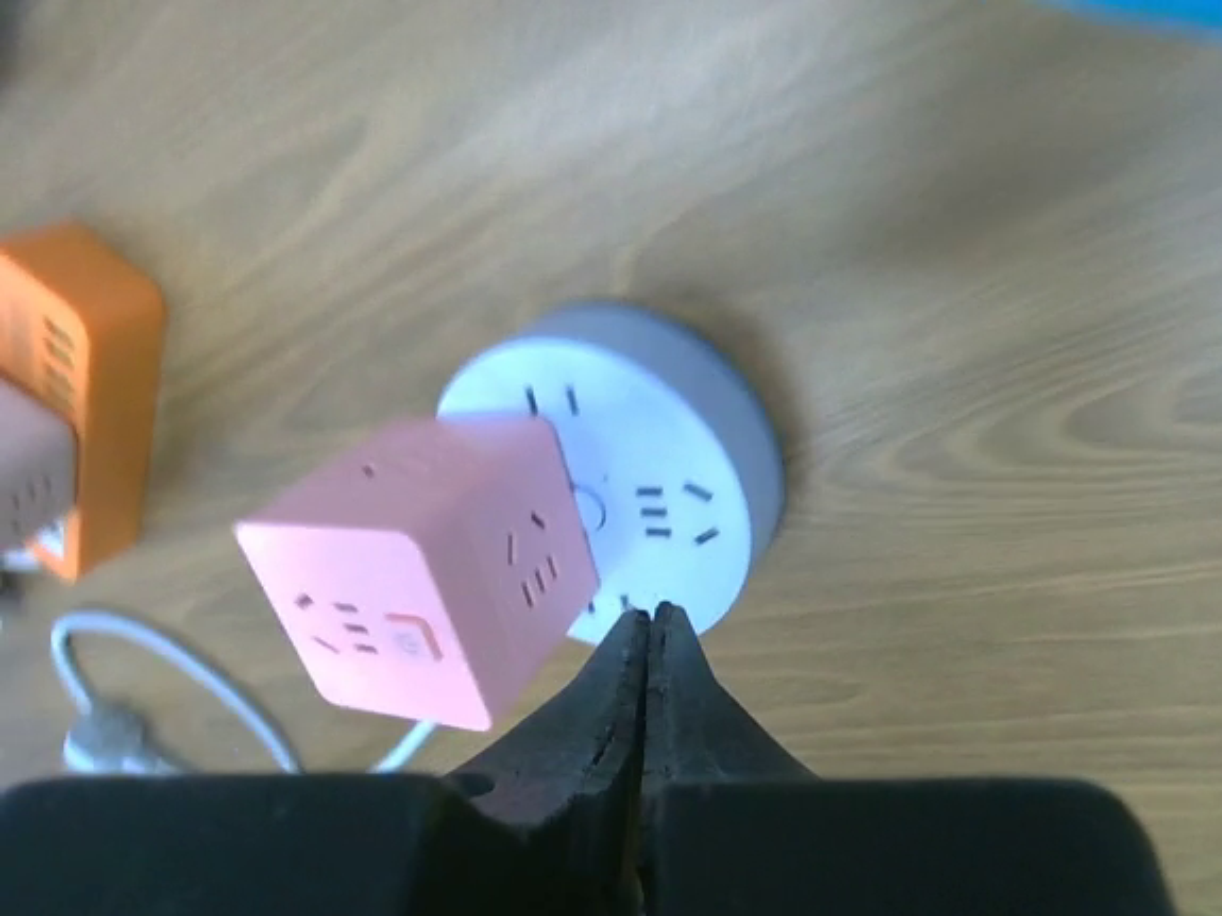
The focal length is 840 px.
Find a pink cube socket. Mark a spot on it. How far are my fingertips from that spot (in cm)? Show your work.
Where the fingertips would meet: pixel (654, 624), depth ≈ 14.9 cm
Pink cube socket: pixel (421, 568), depth ≈ 18.4 cm
Ahead = object depth - fingertip depth = 18.4 - 14.9 = 3.5 cm
Right of the fingertips ≈ -5.2 cm
Down from the fingertips ≈ -0.8 cm
Distance = √(ahead² + right² + down²) = √(3.5² + (-5.2)² + (-0.8)²) = 6.3 cm
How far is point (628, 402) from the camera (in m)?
0.215
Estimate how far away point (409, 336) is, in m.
0.270
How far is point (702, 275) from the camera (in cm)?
22.1
